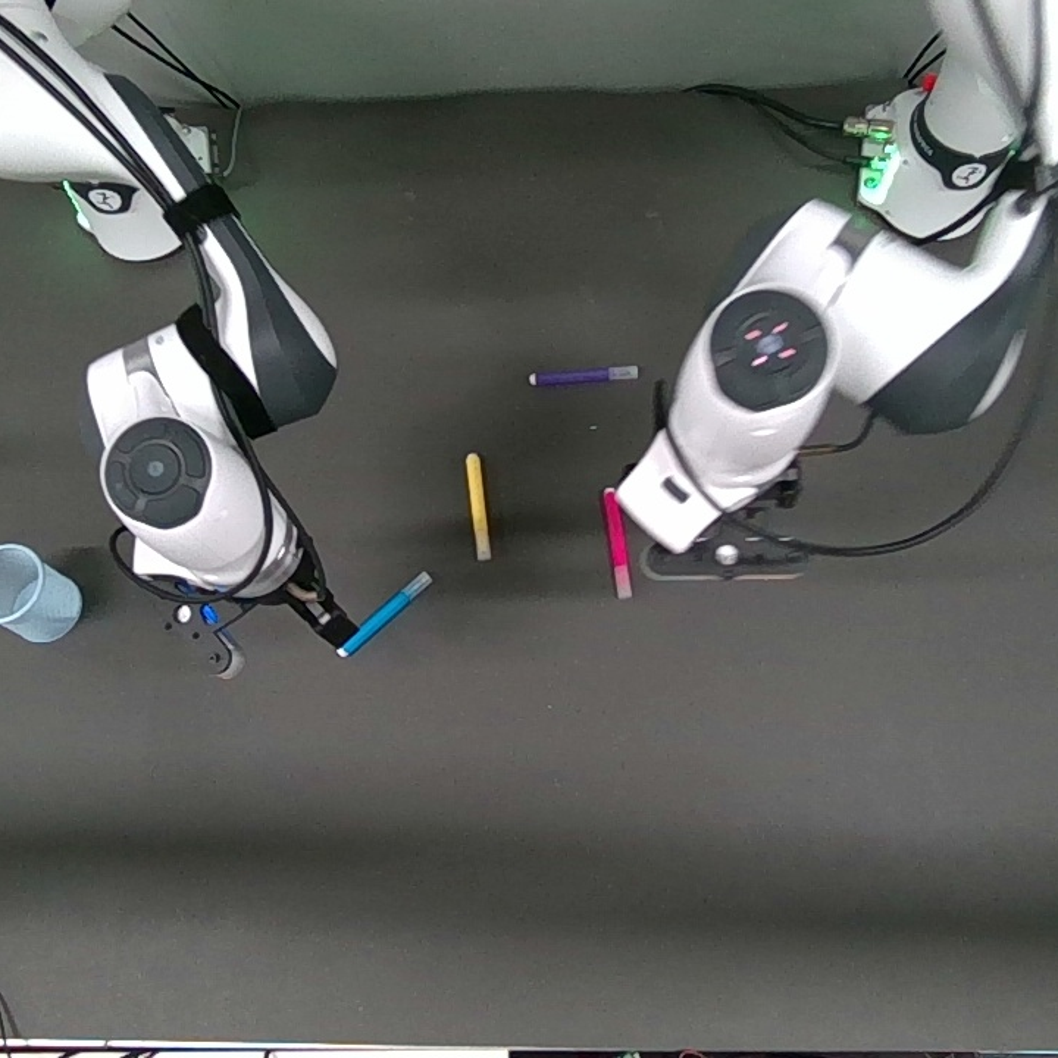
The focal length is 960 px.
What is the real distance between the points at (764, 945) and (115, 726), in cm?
72.0
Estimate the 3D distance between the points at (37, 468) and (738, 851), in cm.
92.7
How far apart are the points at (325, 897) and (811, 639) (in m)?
0.585
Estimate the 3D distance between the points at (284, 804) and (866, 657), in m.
0.648
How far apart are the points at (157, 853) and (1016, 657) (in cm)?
93.9
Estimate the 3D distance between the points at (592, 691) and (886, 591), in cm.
34.7
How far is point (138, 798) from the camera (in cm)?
101.8
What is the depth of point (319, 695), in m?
1.060
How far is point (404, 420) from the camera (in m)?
1.171
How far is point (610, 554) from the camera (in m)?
1.097
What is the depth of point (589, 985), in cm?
94.6
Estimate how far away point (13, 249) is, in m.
1.288
